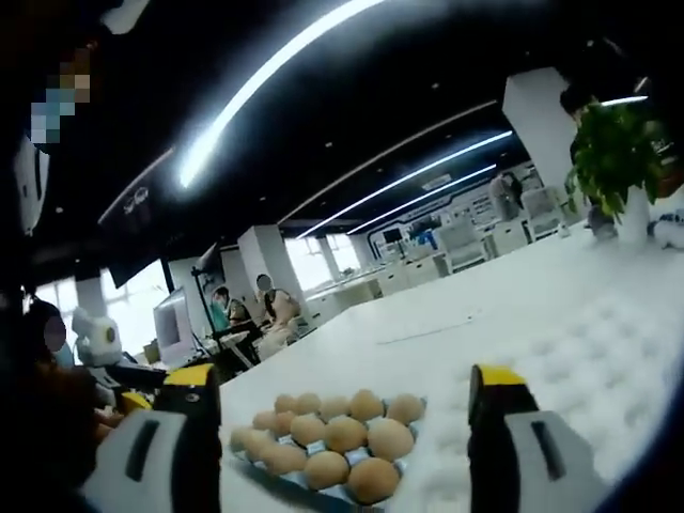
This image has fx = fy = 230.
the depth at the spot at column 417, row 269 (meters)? 2.602 meters
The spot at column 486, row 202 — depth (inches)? 228.9 inches
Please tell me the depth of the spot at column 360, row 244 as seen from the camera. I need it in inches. 248.3 inches
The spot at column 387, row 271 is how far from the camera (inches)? 113.1 inches
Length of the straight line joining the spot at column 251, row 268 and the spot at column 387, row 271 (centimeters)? 300.4 centimeters
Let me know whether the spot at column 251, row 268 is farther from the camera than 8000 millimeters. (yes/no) No
